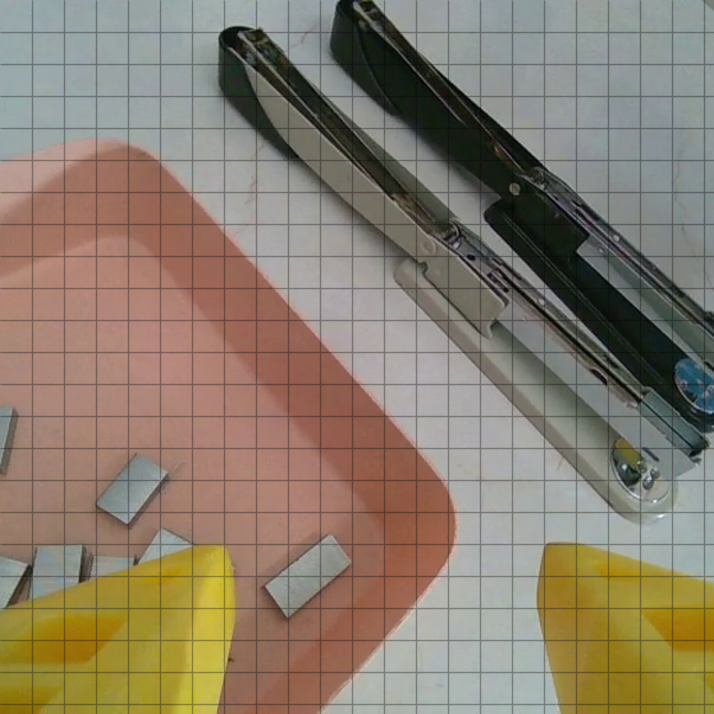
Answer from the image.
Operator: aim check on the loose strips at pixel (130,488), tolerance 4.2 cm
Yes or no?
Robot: no
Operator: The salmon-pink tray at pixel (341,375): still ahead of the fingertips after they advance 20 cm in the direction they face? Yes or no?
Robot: no
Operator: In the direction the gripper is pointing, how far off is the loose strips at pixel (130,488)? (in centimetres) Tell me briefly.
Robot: That'd be 7.4 cm.
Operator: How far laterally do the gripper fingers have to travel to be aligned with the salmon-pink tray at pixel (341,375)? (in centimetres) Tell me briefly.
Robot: For the salmon-pink tray at pixel (341,375): 1.3 cm left.
